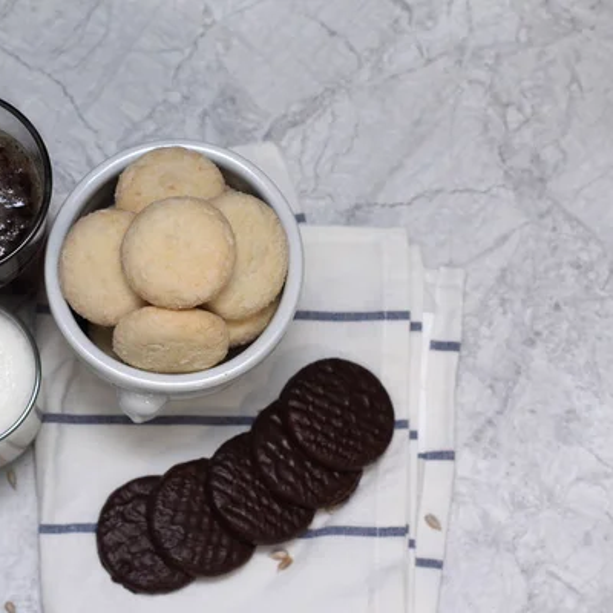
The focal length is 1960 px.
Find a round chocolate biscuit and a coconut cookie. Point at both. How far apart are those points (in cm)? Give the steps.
Round chocolate biscuit: pixel (134, 541), depth ~ 97.1 cm
Coconut cookie: pixel (252, 256), depth ~ 89.4 cm
Difference across the image ~ 14.9 cm
Depth difference = 97.1 - 89.4 = 7.7 cm
Distance = sqrt(difference across the image**2 + depth difference**2) = sqrt(14.9**2 + 7.7**2) = 16.8 cm
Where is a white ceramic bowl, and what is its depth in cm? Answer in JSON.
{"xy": [152, 383], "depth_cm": 89.4}
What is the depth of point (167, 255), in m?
0.872
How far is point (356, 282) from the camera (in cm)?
99.1
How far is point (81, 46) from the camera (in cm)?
103.6
